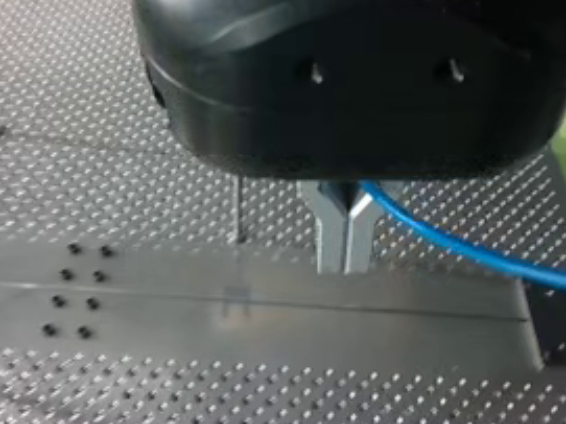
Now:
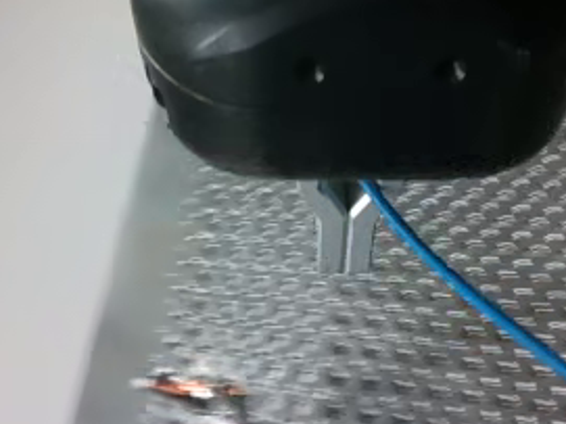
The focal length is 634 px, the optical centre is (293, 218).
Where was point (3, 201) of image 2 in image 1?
out of view
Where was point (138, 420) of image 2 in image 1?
out of view
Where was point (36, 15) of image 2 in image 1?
out of view
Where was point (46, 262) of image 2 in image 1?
out of view
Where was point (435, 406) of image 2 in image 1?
out of view
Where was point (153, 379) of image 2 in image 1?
out of view
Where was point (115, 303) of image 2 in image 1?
out of view
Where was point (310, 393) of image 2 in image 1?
out of view
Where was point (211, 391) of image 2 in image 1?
out of view
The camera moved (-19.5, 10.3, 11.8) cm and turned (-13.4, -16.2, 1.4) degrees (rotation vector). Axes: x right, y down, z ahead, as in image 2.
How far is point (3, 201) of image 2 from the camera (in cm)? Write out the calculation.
In image 1: out of view, so can't triangulate
Depth: about 51.2 cm
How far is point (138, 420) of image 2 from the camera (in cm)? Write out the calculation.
In image 1: out of view, so can't triangulate
Depth: about 40.8 cm
